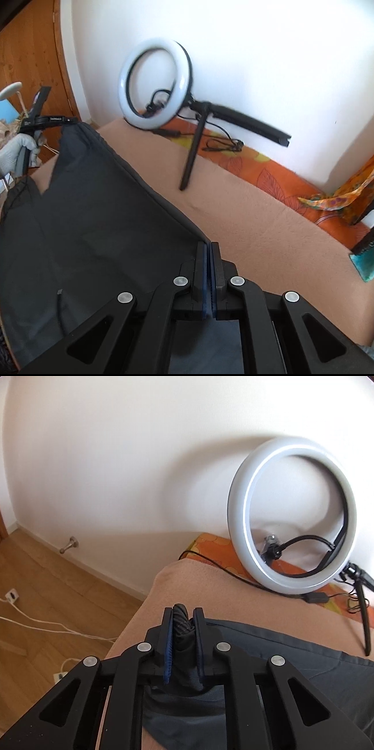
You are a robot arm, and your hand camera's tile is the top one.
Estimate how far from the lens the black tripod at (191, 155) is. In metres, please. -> 0.290 metres or so.
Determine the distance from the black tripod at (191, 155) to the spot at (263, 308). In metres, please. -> My estimate is 0.259 metres.
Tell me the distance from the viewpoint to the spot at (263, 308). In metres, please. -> Roughly 0.051 metres from the viewpoint.
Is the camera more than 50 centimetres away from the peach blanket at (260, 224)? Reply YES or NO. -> NO
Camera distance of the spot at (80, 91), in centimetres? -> I'd say 119.0 centimetres.
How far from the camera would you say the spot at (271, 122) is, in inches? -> The depth is 10.7 inches.
